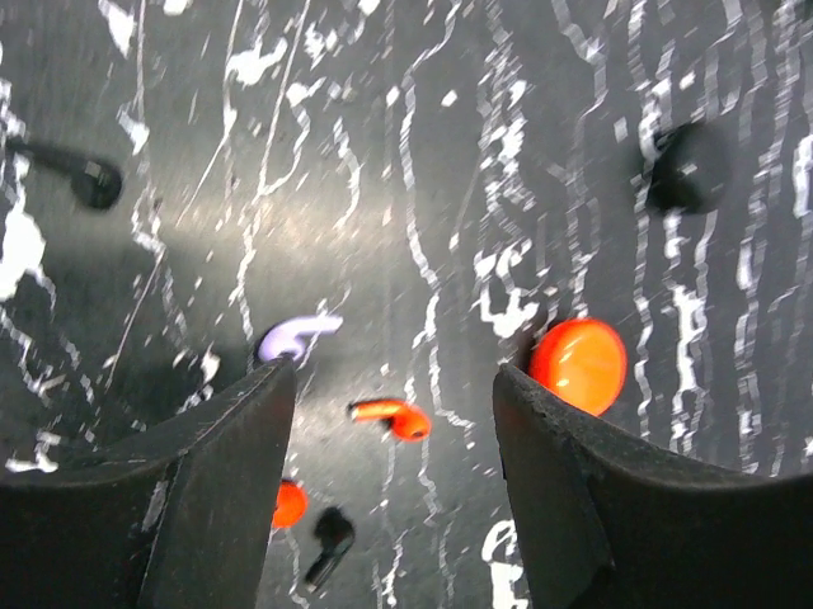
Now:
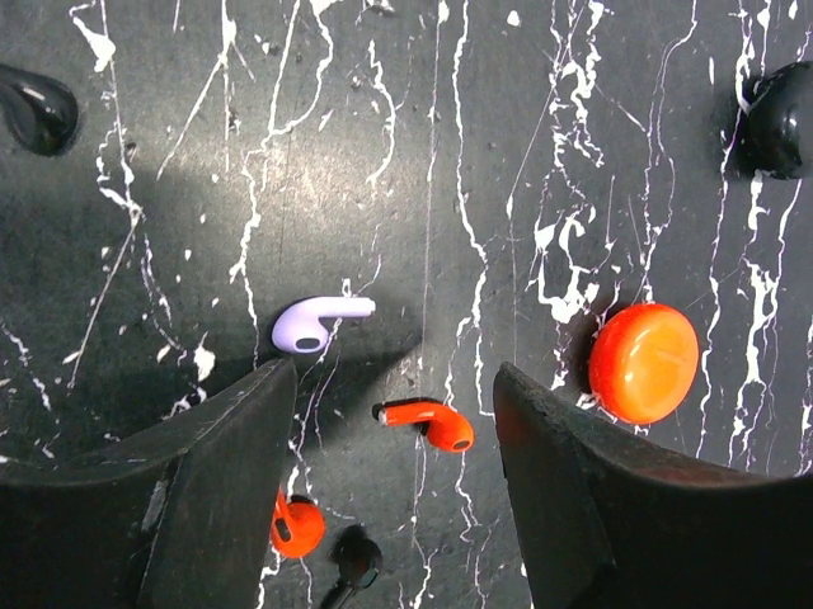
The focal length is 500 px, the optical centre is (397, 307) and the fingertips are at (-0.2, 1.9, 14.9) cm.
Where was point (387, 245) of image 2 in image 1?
[353, 275]
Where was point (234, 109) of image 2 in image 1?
[233, 175]
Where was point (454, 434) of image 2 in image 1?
[411, 427]
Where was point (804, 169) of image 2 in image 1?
[707, 205]
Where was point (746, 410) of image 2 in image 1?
[685, 415]
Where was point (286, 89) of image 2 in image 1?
[272, 159]
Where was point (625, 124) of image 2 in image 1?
[547, 176]
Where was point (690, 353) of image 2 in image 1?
[618, 362]
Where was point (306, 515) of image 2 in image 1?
[292, 495]
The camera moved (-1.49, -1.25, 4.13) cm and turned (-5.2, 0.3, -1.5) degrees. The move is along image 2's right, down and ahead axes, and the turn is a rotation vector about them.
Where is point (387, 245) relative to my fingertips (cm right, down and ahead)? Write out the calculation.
Same point in image 1: (353, 275)
Lens distortion: small
Corrected for the turn = (353, 275) rotated by (5.2, -0.3, 1.5) degrees = (351, 228)
Shift in x = 351 - 387 = -36 px
Pixels from centre = 351 - 397 = -46 px
Depth = (focal length * move right - pixels from centre * move ahead) / shift = (500 * (-1.49) - (-46) * 4.13) / (-36) = (-745 - (-189.98)) / (-36) = -555.02 / (-36) = 15.4 cm
Right of the camera = (x - centre x) * depth / focal length = (387 - 397) * 15.4 / 500 = -0.3 cm
Down from the camera = (y - centre y) * depth / focal length = (245 - 307) * 15.4 / 500 = -1.9 cm
Offset = (right, down, depth) - fingertips = (-0.3, -1.9, 15.4) - (-0.2, 1.9, 14.9) = (-0.1, -3.8, 0.5) cm
Between the fingers? no
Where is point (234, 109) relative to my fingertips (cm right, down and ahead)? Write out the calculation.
Same point in image 1: (233, 175)
Lens distortion: small
Corrected for the turn = (233, 175) rotated by (5.2, -0.3, 1.5) degrees = (229, 120)
Shift in y = 120 - 109 = 11 px
Pixels from centre = 120 - 307 = -187 px
Depth = (focal length * move down - pixels from centre * move ahead) / shift = (500 * (-1.25) - (-187) * 4.13) / 11 = (-625 - (-772.31)) / 11 = 147.31 / 11 = 13.4 cm
Right of the camera = (x - centre x) * depth / focal length = (234 - 397) * 13.4 / 500 = -4.4 cm
Down from the camera = (y - centre y) * depth / focal length = (109 - 307) * 13.4 / 500 = -5.3 cm
Offset = (right, down, depth) - fingertips = (-4.4, -5.3, 13.4) - (-0.2, 1.9, 14.9) = (-4.2, -7.2, -1.5) cm
Between the fingers? no
